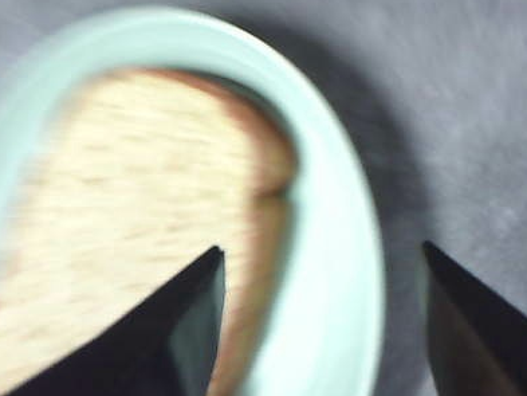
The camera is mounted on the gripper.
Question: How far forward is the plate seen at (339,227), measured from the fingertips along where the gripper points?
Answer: 72 mm

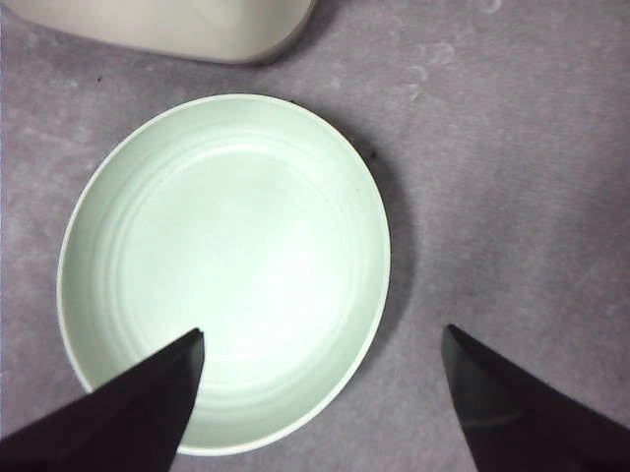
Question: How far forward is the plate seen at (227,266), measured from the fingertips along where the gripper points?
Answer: 141 mm

